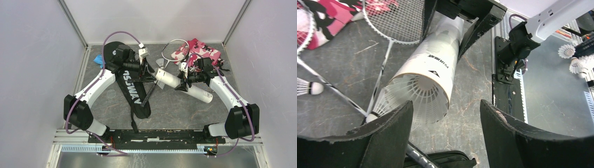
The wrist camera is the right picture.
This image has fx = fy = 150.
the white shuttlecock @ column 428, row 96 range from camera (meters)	0.189
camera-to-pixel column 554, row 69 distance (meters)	0.651
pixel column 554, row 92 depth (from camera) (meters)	0.592
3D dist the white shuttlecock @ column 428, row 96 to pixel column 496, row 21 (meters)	0.137
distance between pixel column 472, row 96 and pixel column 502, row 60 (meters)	0.186
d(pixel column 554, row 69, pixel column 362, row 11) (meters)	0.748
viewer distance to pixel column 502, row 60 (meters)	0.537
